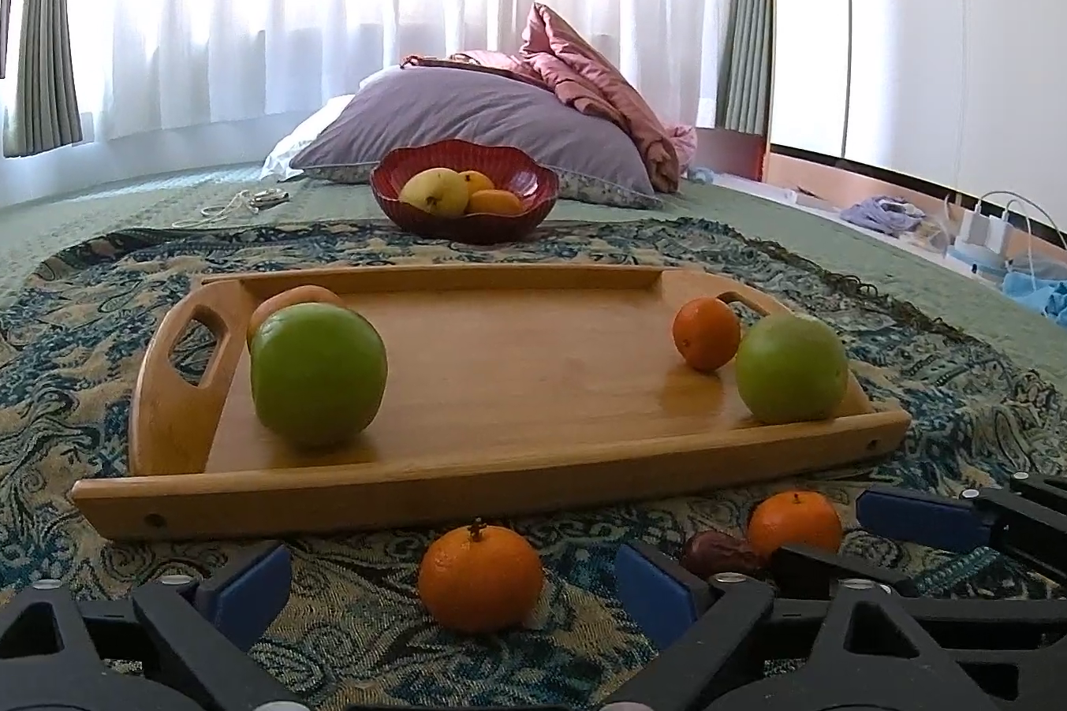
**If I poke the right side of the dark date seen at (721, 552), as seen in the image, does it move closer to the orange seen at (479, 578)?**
Yes

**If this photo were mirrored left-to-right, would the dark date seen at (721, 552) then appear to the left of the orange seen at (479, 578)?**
Yes

